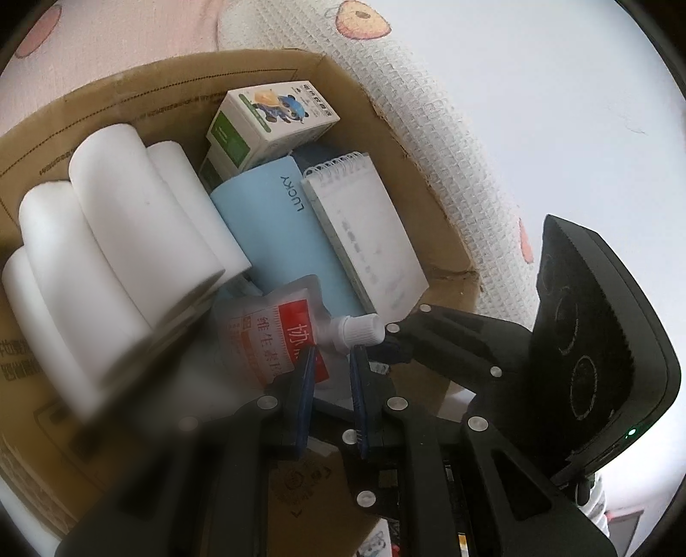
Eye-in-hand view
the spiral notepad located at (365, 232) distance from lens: 17.8 cm
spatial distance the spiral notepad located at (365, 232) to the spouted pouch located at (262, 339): 9.8 cm
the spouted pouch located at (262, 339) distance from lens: 13.5 cm
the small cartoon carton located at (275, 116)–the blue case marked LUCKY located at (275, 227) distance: 7.1 cm
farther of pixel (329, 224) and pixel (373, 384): pixel (329, 224)
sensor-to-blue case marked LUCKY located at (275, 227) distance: 14.6 cm
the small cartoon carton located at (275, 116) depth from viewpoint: 13.3 cm
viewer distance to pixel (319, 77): 16.3 cm
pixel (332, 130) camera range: 18.7 cm
